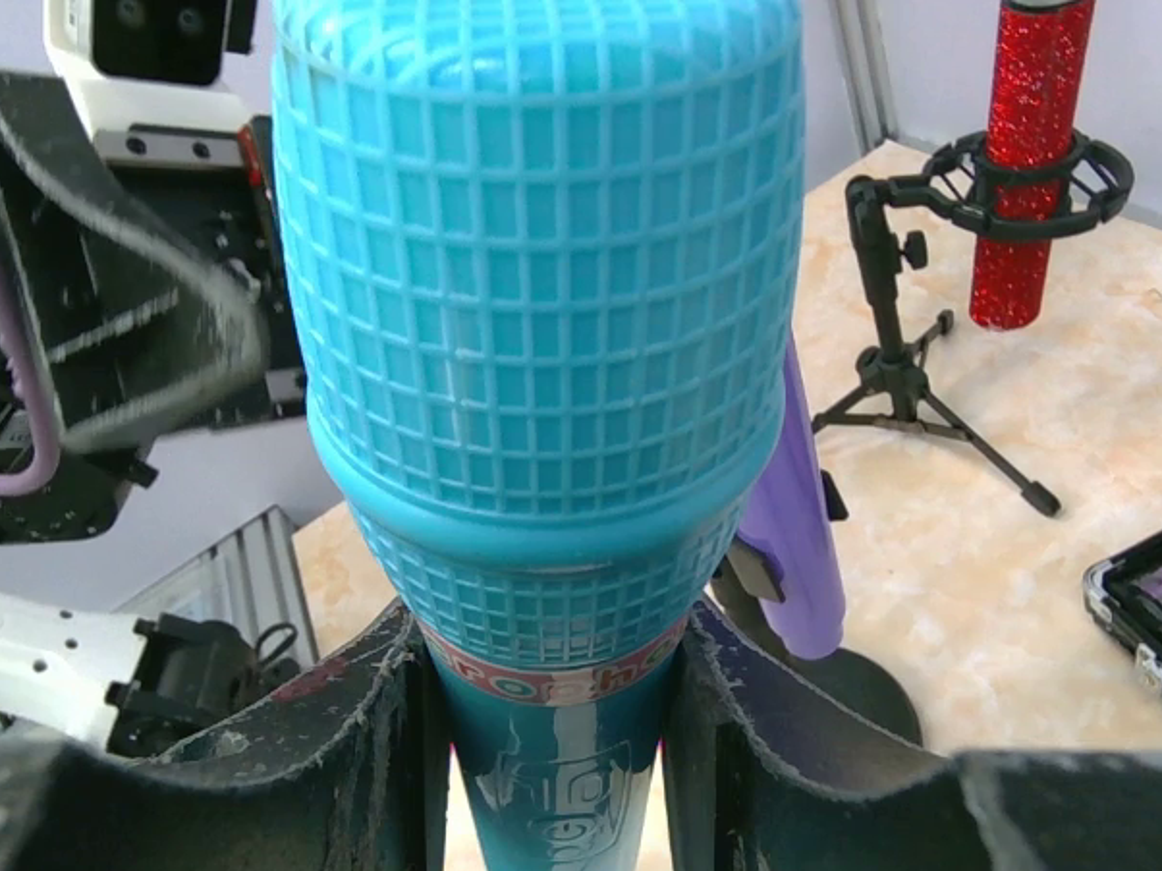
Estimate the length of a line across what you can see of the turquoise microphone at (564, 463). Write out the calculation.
Physical size: about 4.1 cm
Opposite edges: (325, 463), (765, 463)
Size in the image = 765 - 325 = 440 px
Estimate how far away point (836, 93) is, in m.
0.842
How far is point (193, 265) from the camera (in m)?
0.188
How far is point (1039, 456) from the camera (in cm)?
52.1
